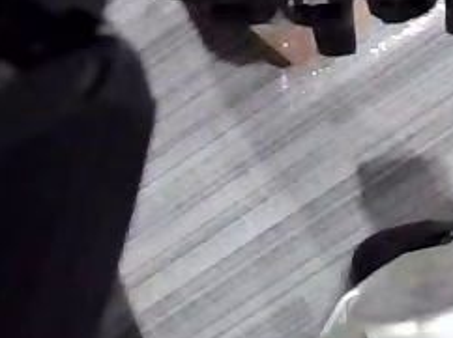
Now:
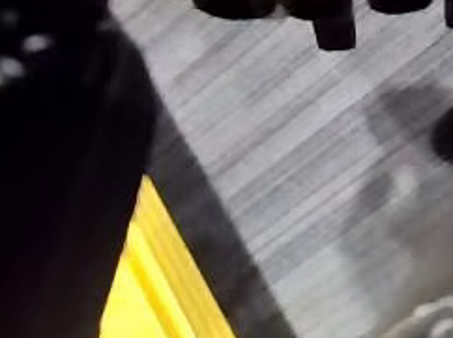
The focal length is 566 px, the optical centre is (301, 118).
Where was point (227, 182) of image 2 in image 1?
[143, 293]
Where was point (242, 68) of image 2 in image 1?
[174, 177]
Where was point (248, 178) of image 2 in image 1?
[164, 291]
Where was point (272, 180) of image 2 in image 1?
[190, 294]
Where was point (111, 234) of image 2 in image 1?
on the gripper
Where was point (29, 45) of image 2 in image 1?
on the gripper
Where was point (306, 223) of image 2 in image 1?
out of view
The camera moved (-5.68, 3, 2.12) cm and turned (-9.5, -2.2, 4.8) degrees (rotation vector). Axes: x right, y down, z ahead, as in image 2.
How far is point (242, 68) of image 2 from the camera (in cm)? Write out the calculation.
Match in image 1: (174, 177)
Lens distortion: small
Without the rotation = (174, 177) rotated by (9.5, 2.2, -4.8) degrees = (199, 92)
Shift in x = 199 - 242 = -43 px
Pixels from centre = 199 - 301 = -102 px
Depth = (focal length * move right - pixels from centre * move ahead) / shift = (566 * (-5.68) - (-102) * 2.12) / (-43) = (-3214.88 - (-216.24)) / (-43) = -2998.64 / (-43) = 69.7 cm
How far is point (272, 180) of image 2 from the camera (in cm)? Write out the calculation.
Match in image 1: (190, 294)
Lens distortion: small
Without the rotation = (190, 294) rotated by (9.5, 2.2, -4.8) degrees = (227, 202)
Shift in x = 227 - 272 = -45 px
Pixels from centre = 227 - 301 = -74 px
Depth = (focal length * move right - pixels from centre * move ahead) / shift = (566 * (-5.68) - (-74) * 2.12) / (-45) = (-3214.88 - (-156.88)) / (-45) = -3058 / (-45) = 68.0 cm
